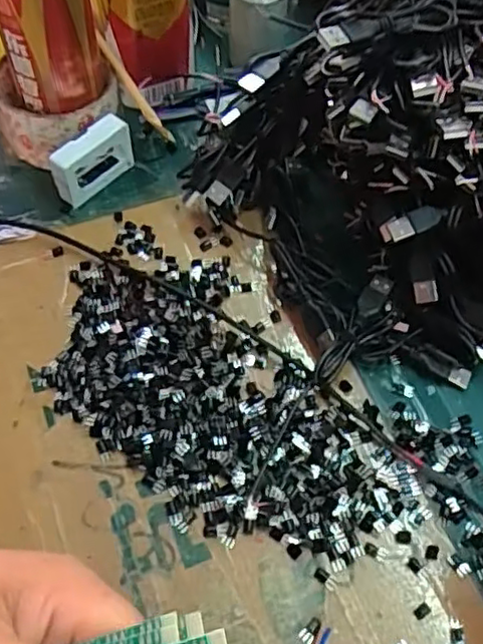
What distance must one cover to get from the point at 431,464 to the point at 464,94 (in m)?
0.19

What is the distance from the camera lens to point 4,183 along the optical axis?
45.3 centimetres

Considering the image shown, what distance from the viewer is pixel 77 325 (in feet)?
1.28

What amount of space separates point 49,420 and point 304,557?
0.15 metres

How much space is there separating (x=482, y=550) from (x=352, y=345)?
12.6cm

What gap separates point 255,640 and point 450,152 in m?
0.26

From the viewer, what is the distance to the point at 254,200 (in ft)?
1.45

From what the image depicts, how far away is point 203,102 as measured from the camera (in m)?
0.49

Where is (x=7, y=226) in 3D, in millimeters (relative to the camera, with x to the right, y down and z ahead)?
(-149, -61, 425)

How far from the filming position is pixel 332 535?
1.093 feet

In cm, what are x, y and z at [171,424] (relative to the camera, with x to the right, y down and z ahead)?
(-3.7, 5.5, 35.5)

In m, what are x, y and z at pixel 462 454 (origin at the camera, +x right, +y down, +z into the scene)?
(0.122, 0.073, 0.361)

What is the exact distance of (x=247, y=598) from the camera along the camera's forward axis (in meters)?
0.32

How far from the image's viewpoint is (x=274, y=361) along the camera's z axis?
0.39m

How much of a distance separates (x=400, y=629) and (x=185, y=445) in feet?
0.45

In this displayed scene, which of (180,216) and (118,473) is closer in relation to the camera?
(118,473)

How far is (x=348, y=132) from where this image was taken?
1.175ft

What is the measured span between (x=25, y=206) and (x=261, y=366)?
0.20m

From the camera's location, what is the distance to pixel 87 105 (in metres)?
0.43
